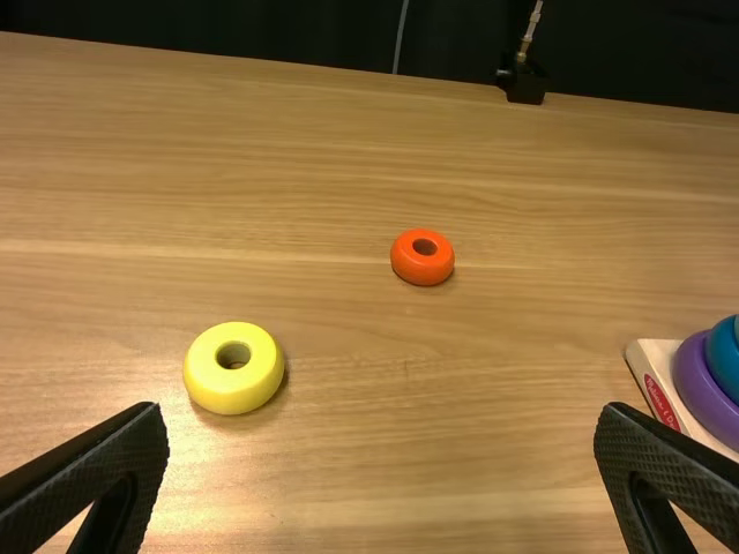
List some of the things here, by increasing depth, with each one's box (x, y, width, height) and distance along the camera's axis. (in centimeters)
1. yellow ring: [184, 322, 100, 92]; 20.7 cm
2. purple ring: [672, 331, 67, 120]; 23.2 cm
3. wooden stacking base: [625, 338, 114, 125]; 25.8 cm
4. orange ring: [390, 229, 65, 57]; 29.5 cm

